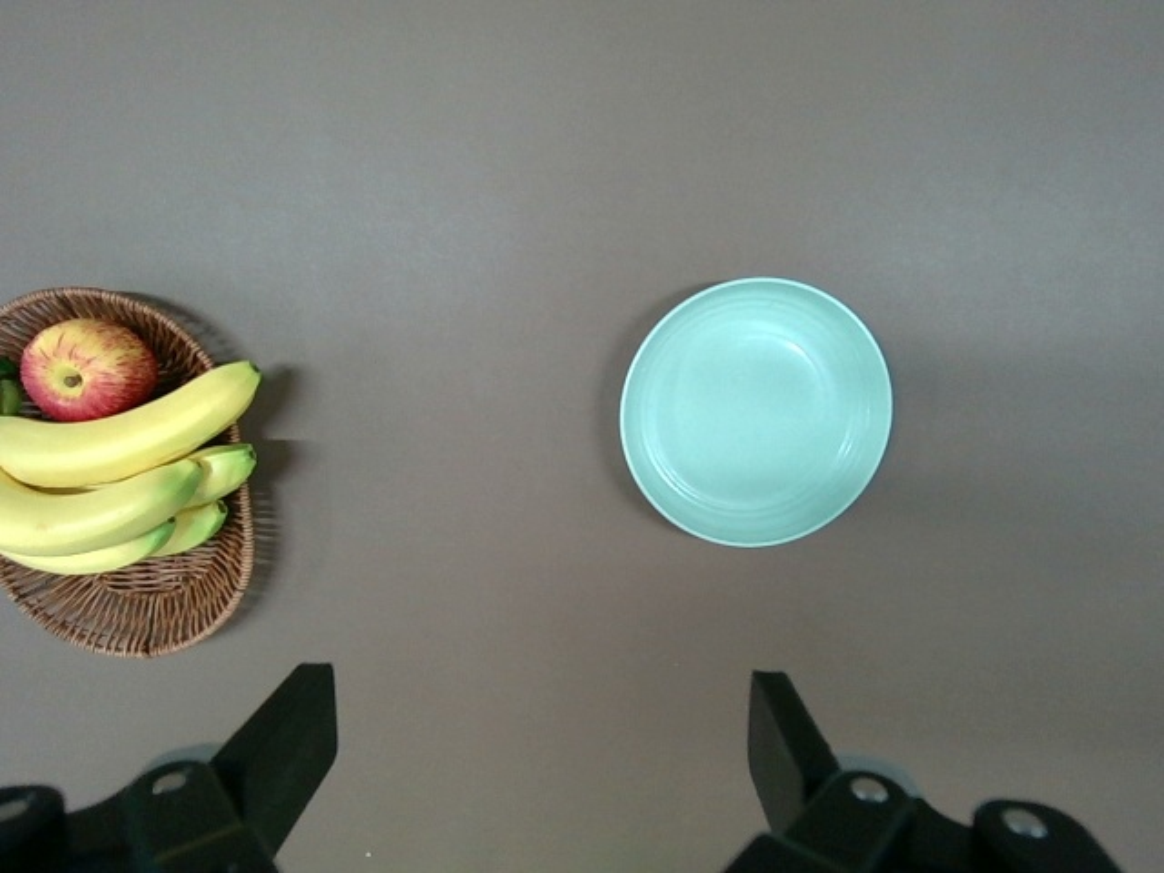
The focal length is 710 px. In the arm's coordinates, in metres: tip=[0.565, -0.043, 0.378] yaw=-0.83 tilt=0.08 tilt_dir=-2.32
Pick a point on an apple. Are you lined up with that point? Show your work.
Apple: pixel (86, 368)
Where the gripper would land: (571, 442)
Offset right in the image: about -0.317 m
Offset up in the image: about 0.067 m
Image right, in the arm's axes = (cos(yaw), sin(yaw)) = (cos(-0.83), sin(-0.83)) = (0.675, -0.738)
Image up, in the arm's axes = (-sin(yaw), cos(yaw)) = (0.738, 0.675)
Move = offset right * image right + offset up * image up = -0.317 * (0.675, -0.738) + 0.067 * (0.738, 0.675) = (-0.165, 0.279) m
New position = tip + move = (0.565, -0.043) + (-0.165, 0.279) = (0.400, 0.236) m
Length of the move = sqrt((-0.165)^2 + 0.279^2) = 0.324 m
Lined up (within 0.02 m)? 0.324 >= 0.02, so no
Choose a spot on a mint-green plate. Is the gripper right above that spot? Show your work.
Mint-green plate: pixel (757, 395)
Where the gripper would land: (571, 442)
Offset right in the image: about 0.141 m
Offset up in the image: about 0.034 m
Image right, in the arm's axes = (cos(yaw), sin(yaw)) = (cos(-0.83), sin(-0.83)) = (0.675, -0.738)
Image up, in the arm's axes = (-sin(yaw), cos(yaw)) = (0.738, 0.675)
Move = offset right * image right + offset up * image up = 0.141 * (0.675, -0.738) + 0.034 * (0.738, 0.675) = (0.120, -0.081) m
New position = tip + move = (0.565, -0.043) + (0.120, -0.081) = (0.685, -0.124) m
Length of the move = sqrt(0.120^2 + (-0.081)^2) = 0.145 m
Lined up (within 0.02 m)? 0.145 >= 0.02, so no
